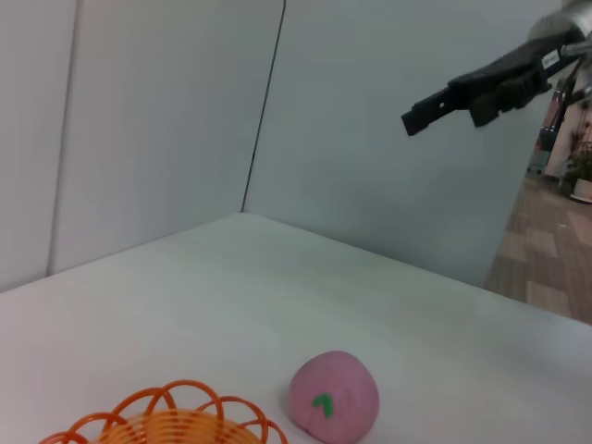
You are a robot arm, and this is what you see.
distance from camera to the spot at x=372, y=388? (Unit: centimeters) 39.1 centimeters
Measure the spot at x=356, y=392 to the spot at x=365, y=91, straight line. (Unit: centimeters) 53.4 centimeters
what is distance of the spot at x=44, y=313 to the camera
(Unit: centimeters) 47.2 centimeters
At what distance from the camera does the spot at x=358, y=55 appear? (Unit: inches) 31.7 inches
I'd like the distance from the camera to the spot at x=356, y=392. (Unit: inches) 15.0 inches
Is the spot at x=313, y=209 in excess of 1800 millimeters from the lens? No
